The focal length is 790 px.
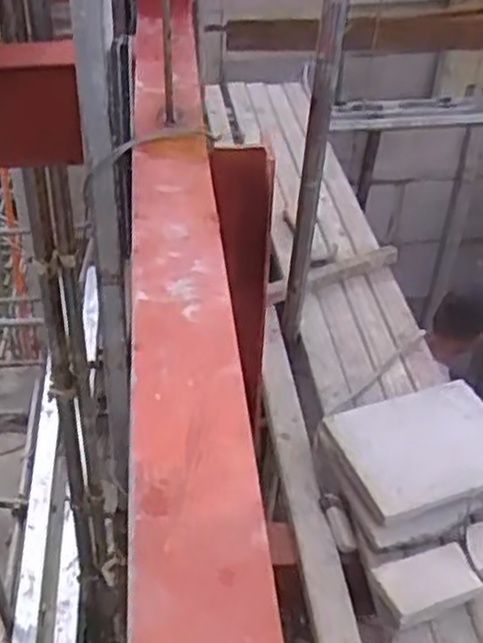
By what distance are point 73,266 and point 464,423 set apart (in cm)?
107.8

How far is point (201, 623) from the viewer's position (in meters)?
0.552

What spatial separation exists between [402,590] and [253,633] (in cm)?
112.7

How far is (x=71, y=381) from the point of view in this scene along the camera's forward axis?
7.936 feet

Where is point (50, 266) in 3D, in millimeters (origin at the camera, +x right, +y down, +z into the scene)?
(-534, -153, 2164)

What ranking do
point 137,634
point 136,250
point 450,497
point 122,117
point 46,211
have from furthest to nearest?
1. point 46,211
2. point 450,497
3. point 122,117
4. point 136,250
5. point 137,634

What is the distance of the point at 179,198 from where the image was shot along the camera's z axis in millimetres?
1030

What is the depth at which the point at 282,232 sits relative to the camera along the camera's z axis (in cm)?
262.3

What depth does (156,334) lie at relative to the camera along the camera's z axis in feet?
2.616

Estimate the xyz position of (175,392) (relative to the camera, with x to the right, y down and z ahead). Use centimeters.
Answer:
(-6.3, 6.6, 73.9)

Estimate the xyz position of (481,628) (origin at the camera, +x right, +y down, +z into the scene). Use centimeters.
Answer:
(44.0, 57.5, 156.5)

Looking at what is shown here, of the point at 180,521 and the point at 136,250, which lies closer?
the point at 180,521

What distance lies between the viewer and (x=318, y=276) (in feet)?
8.084

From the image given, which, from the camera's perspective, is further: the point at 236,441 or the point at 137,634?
the point at 236,441

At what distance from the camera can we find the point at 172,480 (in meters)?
0.653

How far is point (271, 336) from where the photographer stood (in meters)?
2.285

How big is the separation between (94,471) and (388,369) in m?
1.160

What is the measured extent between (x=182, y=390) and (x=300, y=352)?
1515mm

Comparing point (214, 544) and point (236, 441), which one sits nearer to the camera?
point (214, 544)

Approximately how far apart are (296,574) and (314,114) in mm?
1073

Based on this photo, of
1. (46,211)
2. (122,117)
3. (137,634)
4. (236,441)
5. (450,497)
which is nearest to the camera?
(137,634)

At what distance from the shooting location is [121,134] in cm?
114.9

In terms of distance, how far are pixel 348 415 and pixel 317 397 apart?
0.303m
